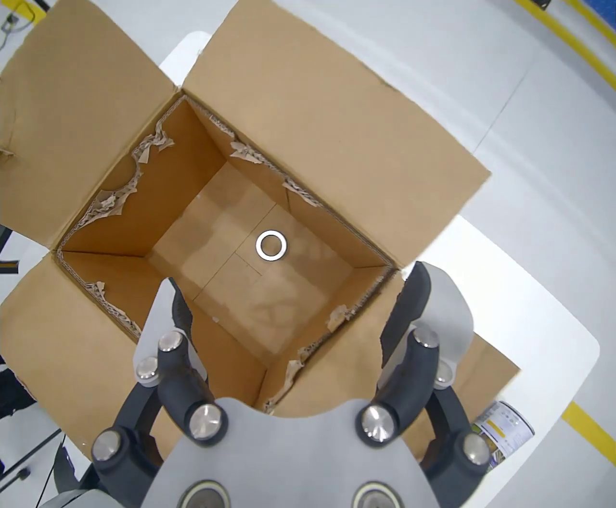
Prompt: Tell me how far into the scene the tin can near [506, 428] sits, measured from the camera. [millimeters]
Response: It's roughly 327 mm from the lens.

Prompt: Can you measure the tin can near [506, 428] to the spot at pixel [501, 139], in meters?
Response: About 1.215 m.

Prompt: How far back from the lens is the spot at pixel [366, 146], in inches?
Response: Looks like 8.6 in.

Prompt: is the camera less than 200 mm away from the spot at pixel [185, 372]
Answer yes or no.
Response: yes

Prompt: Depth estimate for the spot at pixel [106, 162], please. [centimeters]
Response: The spot at pixel [106, 162] sits about 23.4 cm away.

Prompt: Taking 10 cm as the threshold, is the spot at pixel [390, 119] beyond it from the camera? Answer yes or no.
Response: yes

